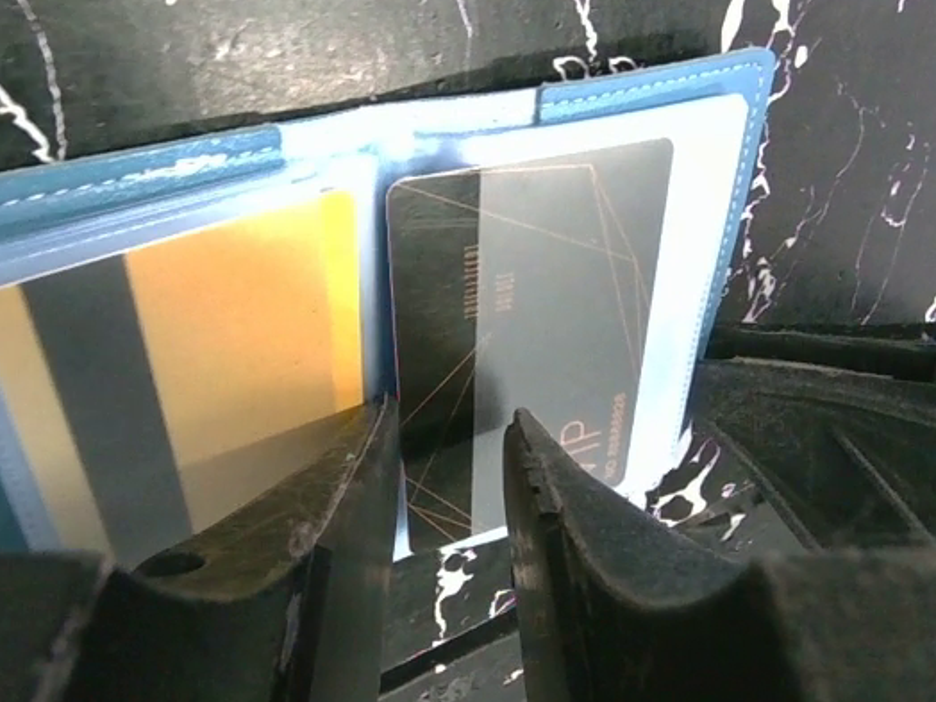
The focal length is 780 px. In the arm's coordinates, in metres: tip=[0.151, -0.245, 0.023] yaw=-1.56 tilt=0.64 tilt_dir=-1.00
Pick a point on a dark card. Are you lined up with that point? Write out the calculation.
Dark card: at (520, 240)
Spot straight below the gripper: (445, 419)
Offset right in the picture ≈ 0.014 m
Offset up in the picture ≈ 0.035 m
Picture right, in the arm's axes = (cos(yaw), sin(yaw)) = (cos(-1.56), sin(-1.56)) = (0.011, -1.000)
Picture up, in the arm's axes = (-sin(yaw), cos(yaw)) = (1.000, 0.011)
Move = offset right * picture right + offset up * picture up = 0.014 * (0.011, -1.000) + 0.035 * (1.000, 0.011) = (0.035, -0.014) m
New position = tip + move = (0.151, -0.245) + (0.035, -0.014) = (0.186, -0.259) m
Distance to move = sqrt(0.035^2 + (-0.014)^2) = 0.038 m
Lined up (within 0.02 m)? 0.038 >= 0.02, so no
